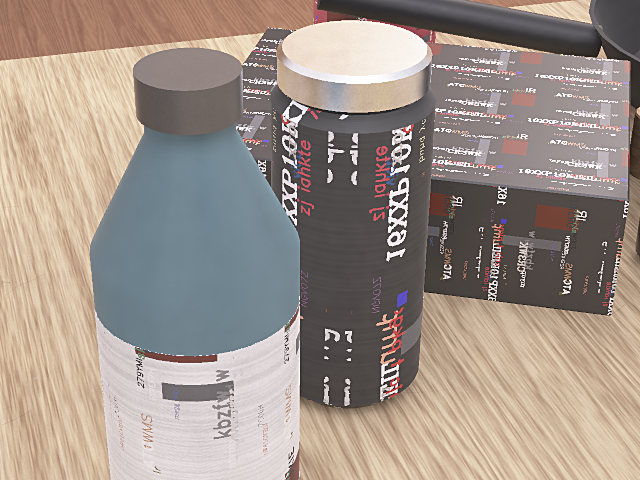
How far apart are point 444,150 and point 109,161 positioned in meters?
0.211

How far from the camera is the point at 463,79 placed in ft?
2.133

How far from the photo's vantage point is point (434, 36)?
833mm

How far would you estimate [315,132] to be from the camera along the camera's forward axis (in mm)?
447

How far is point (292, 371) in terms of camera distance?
38.5 cm

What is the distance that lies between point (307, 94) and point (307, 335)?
0.101 m

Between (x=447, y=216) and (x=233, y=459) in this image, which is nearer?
(x=233, y=459)

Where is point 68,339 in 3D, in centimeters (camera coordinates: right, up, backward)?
(-11.0, -4.4, -55.3)

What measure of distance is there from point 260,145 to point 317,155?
0.134m

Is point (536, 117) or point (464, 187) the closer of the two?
point (464, 187)

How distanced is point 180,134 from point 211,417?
0.086 metres

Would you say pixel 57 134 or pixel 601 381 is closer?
pixel 601 381

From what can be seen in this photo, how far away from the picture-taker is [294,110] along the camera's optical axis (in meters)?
0.453

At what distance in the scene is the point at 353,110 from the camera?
0.442 m

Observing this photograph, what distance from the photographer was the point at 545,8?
914mm

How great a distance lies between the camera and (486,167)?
1.858 ft

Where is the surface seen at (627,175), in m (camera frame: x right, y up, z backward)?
(0.137, 0.029, -0.561)

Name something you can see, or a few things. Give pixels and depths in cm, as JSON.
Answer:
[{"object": "bottle", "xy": [197, 289], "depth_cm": 34.8}]
